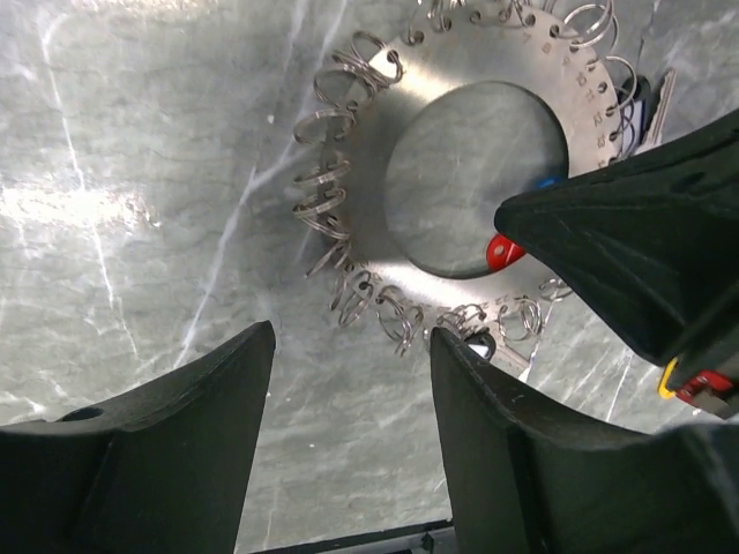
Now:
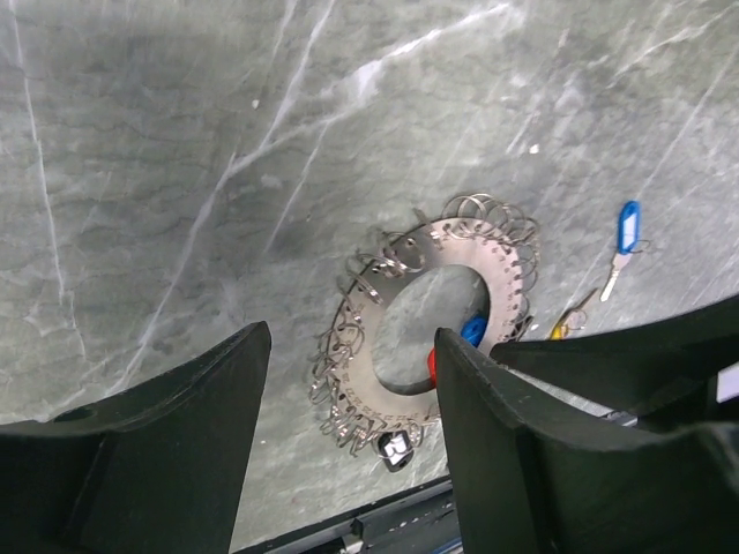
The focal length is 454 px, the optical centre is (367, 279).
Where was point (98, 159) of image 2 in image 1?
[130, 182]
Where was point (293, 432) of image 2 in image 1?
[343, 439]
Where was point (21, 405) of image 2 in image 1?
[90, 392]
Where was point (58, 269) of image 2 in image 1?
[106, 278]
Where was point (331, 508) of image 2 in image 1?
[394, 519]
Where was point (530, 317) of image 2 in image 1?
hidden
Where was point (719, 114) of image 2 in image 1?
out of view
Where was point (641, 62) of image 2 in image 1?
out of view
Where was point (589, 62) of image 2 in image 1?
[705, 23]
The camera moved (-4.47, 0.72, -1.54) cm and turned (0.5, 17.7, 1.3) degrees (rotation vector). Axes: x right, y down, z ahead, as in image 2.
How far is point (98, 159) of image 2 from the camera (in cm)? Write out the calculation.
In image 1: (130, 182)
Lens distortion: small
Corrected for the turn = (130, 182) rotated by (-0.5, -17.7, -1.3) degrees = (-93, 170)
Disparity in x = -93 − 98 = -191 px
Pixels from centre = -93 − 367 = -460 px
Depth = (focal length × move right − pixels from centre × move ahead) / disparity = (454 × (-4.47) − (-460) × (-1.54)) / (-191) = (-2029.38 − 708.4) / (-191) = -2737.78 / (-191) = 14.3 cm
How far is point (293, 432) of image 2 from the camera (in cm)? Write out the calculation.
In image 1: (343, 439)
Lens distortion: small
Corrected for the turn = (343, 439) rotated by (-0.5, -17.7, -1.3) degrees = (199, 457)
Disparity in x = 199 − 293 = -94 px
Pixels from centre = 199 − 367 = -168 px
Depth = (focal length × move right − pixels from centre × move ahead) / disparity = (454 × (-4.47) − (-168) × (-1.54)) / (-94) = (-2029.38 − 258.72) / (-94) = -2288.1 / (-94) = 24.3 cm
